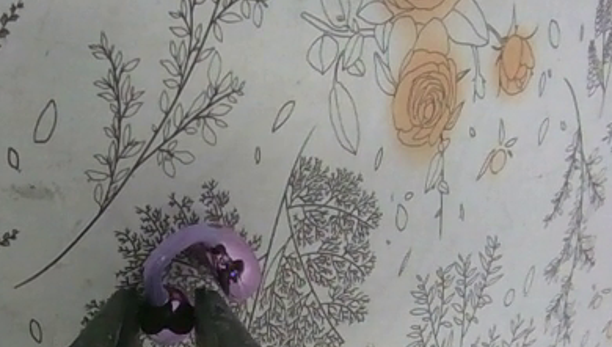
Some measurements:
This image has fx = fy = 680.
Query: Is the surface at (198, 272) farther from the camera than the surface at (61, 346)? True or false?
Result: true
Query: How long would a straight line from the surface at (325, 336) to the surface at (120, 258) be? No need to be exact. Don't use digits.
Result: seventy-four millimetres
Query: Please identify which of the surface at (325, 336) and the surface at (120, 258) is nearest the camera.
Result: the surface at (120, 258)
Query: Kindly provide the distance between the surface at (352, 289) and the surface at (198, 272). No need to be exact. Don't use digits.
Result: fifty-five millimetres
Query: Where along the depth axis is the surface at (223, 220), counting from the camera? No need to be exact. Don't use digits.
Result: one hundred sixty millimetres
Query: Is the surface at (29, 219) farther from the camera than the surface at (352, 289), or is it the other way around?
Result: the surface at (352, 289)
Query: How far is the surface at (223, 220) to the surface at (29, 219)? No need to be exact. Don't use digits.
Result: forty-eight millimetres
